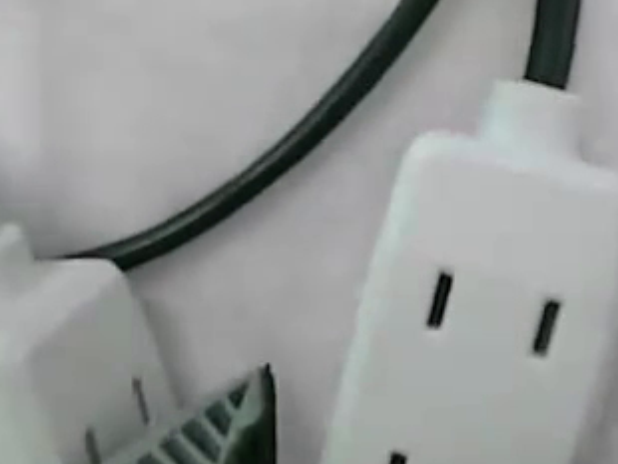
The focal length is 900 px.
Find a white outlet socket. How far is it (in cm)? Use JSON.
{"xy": [477, 365], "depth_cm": 9.9}
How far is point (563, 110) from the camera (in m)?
0.095
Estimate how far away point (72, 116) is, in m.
0.122
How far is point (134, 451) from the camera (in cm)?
10.3
